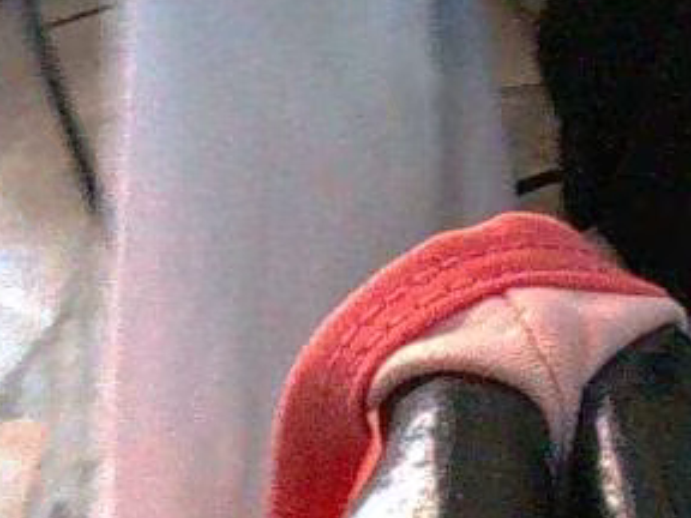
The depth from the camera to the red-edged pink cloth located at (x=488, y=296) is 0.081 m.
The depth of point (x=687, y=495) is 0.062 m.
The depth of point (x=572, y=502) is 0.070 m.
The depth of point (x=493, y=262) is 0.085 m.
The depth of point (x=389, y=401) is 0.077 m.
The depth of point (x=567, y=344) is 0.076 m.
